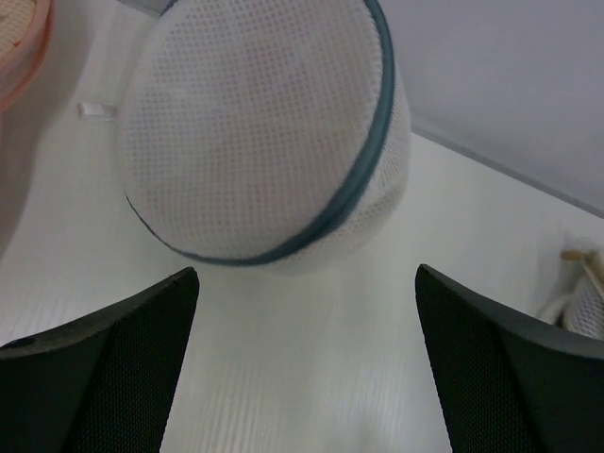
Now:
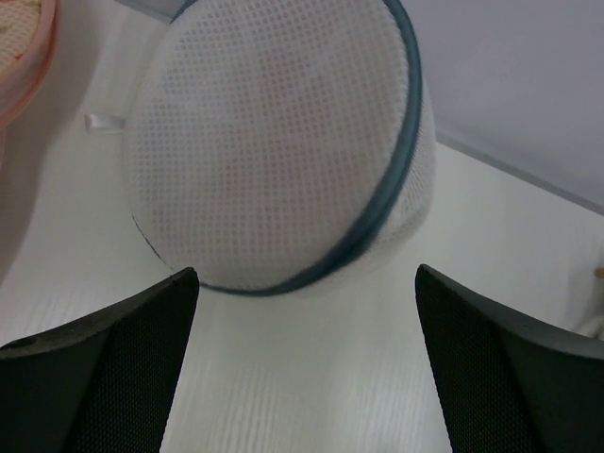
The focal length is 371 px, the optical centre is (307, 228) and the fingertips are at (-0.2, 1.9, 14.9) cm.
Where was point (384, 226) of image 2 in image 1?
[364, 196]
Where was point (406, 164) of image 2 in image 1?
[382, 138]
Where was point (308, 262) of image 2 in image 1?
[294, 230]
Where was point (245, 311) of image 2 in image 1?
[234, 295]
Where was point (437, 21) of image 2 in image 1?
[409, 16]
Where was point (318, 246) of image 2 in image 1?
[304, 215]
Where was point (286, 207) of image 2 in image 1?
[274, 182]
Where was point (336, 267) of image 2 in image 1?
[322, 234]
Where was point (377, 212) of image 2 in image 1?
[357, 182]
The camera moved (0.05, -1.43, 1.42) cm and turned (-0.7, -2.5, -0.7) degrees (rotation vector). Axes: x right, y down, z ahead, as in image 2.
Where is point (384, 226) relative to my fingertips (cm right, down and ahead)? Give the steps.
In image 1: (364, 196)
Lens distortion: small
Corrected for the turn = (364, 196) rotated by (0.7, 2.5, 0.7) degrees = (381, 192)
Disparity in y = 192 - 226 = -34 px
Pixels from centre = 192 - 228 = -36 px
Depth = (focal length · move down - pixels from centre · move ahead) / disparity = (371 · (-1.43) - (-36) · 1.42) / (-34) = (-530.53 - (-51.12)) / (-34) = -479.41 / (-34) = 14.1 cm
Right of the camera = (x - centre x) · depth / focal length = (384 - 307) · 14.1 / 371 = 2.9 cm
Down from the camera = (y - centre y) · depth / focal length = (226 - 228) · 14.1 / 371 = -0.1 cm
Offset = (right, down, depth) - fingertips = (2.9, -0.1, 14.1) - (-0.2, 1.9, 14.9) = (3.1, -2.0, -0.8) cm
Between the fingers? no
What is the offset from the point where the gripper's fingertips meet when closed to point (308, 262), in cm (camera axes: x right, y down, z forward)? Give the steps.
In image 1: (294, 230)
Lens distortion: small
Corrected for the turn = (294, 230) rotated by (0.7, 2.5, 0.7) degrees = (310, 225)
Disparity in y = 225 - 262 = -37 px
Pixels from centre = 225 - 228 = -3 px
Depth = (focal length · move down - pixels from centre · move ahead) / disparity = (371 · (-1.43) - (-3) · 1.42) / (-37) = (-530.53 - (-4.26)) / (-37) = -526.27 / (-37) = 14.2 cm
Right of the camera = (x - centre x) · depth / focal length = (308 - 307) · 14.2 / 371 = 0.0 cm
Down from the camera = (y - centre y) · depth / focal length = (262 - 228) · 14.2 / 371 = 1.3 cm
Offset = (right, down, depth) - fingertips = (0.0, 1.3, 14.2) - (-0.2, 1.9, 14.9) = (0.2, -0.6, -0.7) cm
Between the fingers? yes
